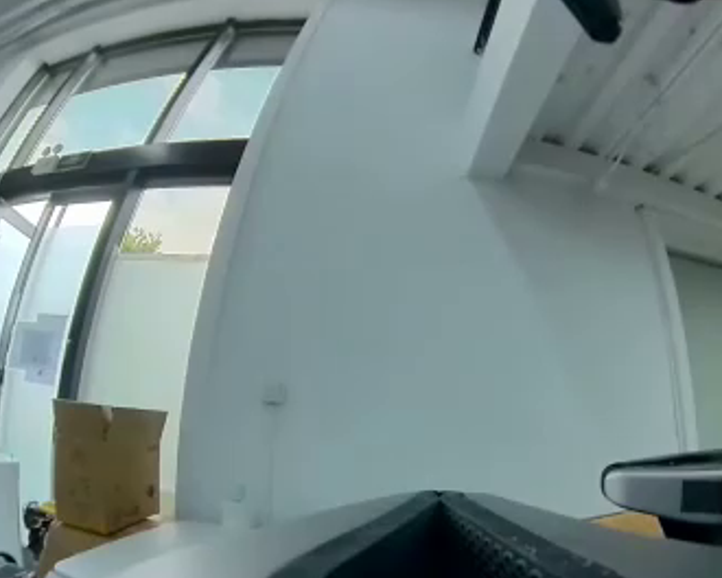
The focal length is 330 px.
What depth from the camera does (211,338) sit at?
4.360ft

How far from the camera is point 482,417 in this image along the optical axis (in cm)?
117.2

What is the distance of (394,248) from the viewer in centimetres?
146.8

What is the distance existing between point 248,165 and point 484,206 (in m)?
1.200

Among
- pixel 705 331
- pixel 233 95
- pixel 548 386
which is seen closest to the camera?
pixel 548 386

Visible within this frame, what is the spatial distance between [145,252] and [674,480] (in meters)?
2.384

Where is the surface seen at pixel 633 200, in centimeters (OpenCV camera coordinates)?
(157.0, -58.6, 154.0)

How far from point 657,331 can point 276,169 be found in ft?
6.988

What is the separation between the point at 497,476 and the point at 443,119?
1.863 metres

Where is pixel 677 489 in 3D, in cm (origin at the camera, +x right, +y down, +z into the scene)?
(17.8, 11.3, 11.3)

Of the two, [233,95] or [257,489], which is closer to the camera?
[257,489]

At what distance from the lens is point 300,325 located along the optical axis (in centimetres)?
135.1

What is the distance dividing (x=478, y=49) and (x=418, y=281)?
6.292ft

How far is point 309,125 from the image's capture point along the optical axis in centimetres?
178.3

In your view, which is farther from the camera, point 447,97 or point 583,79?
point 447,97

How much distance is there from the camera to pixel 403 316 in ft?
4.414

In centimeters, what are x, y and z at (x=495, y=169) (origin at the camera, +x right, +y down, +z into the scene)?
(66.8, -63.3, 158.2)

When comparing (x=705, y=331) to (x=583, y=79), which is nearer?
(x=583, y=79)

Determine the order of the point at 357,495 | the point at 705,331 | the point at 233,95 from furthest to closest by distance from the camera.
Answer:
the point at 233,95, the point at 705,331, the point at 357,495

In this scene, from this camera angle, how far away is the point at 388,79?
6.370 feet

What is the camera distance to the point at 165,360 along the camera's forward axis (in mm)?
1671

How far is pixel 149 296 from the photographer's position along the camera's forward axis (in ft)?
5.981

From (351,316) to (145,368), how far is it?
3.970 ft
